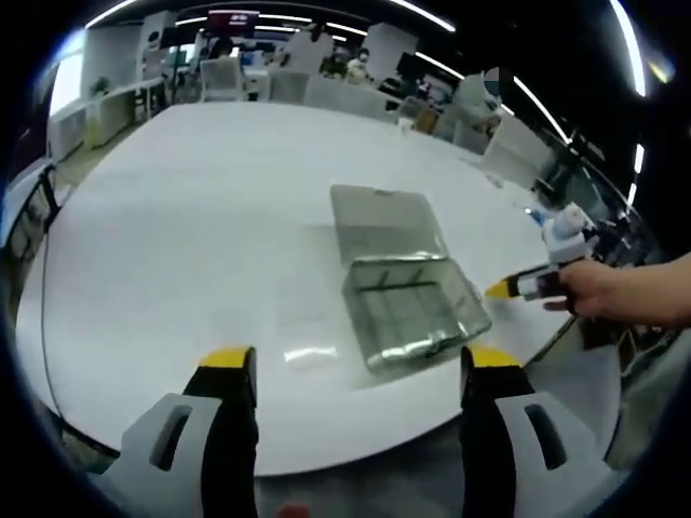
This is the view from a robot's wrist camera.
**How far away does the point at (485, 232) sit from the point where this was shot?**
roughly 20.4 in

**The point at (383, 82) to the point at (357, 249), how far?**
roughly 150.9 in

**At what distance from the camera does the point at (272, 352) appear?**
roughly 7.9 in

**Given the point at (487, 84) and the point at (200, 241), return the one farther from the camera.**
the point at (487, 84)

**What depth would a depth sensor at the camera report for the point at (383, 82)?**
roughly 116.3 in

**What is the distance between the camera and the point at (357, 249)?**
roughly 11.0 in

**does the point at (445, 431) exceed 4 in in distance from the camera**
yes

